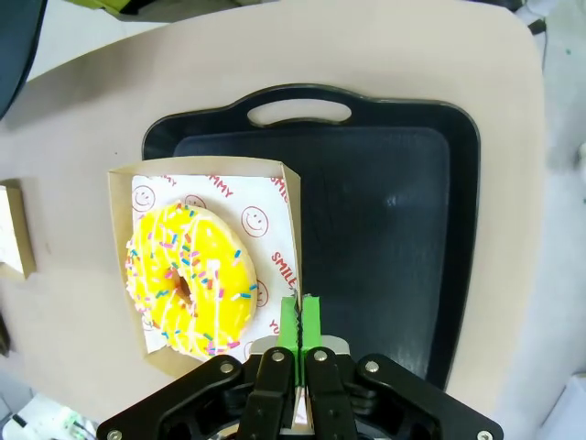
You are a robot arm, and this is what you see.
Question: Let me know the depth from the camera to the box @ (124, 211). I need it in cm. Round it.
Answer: 20

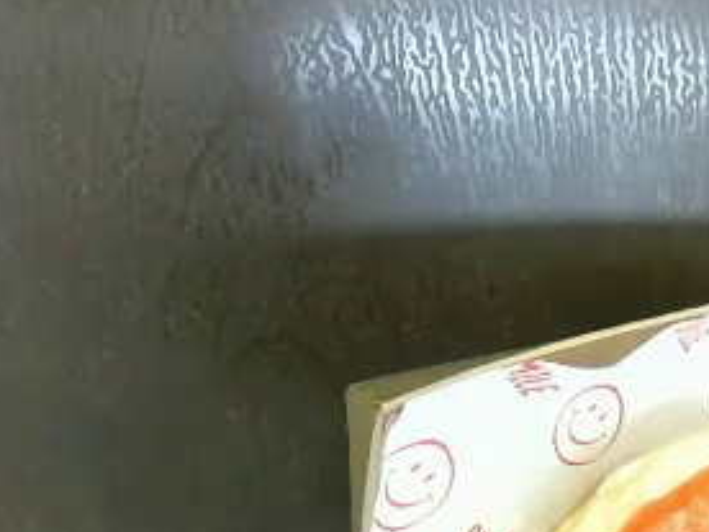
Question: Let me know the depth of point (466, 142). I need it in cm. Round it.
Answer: 20

